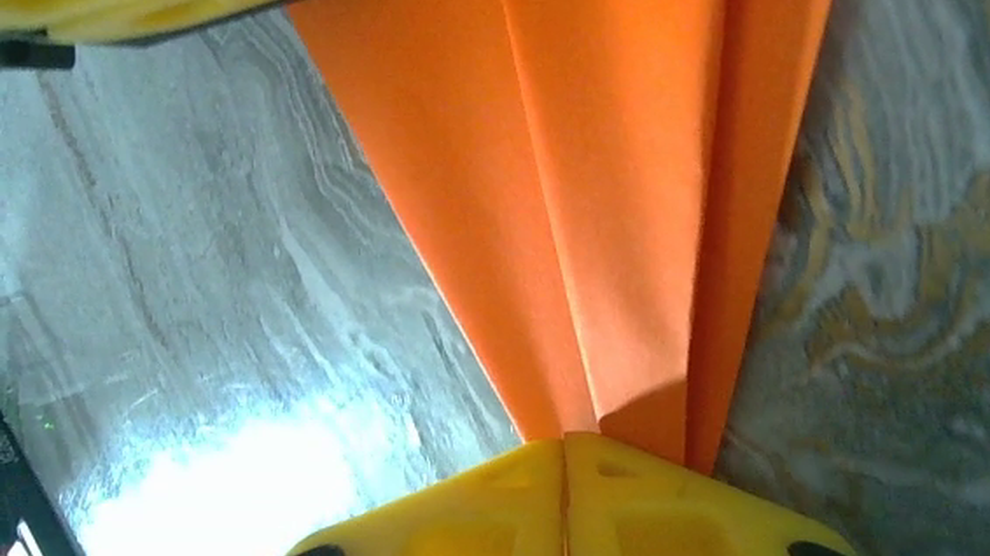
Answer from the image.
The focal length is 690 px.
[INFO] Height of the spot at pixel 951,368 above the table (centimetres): 0.0
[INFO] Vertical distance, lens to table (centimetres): 6.8
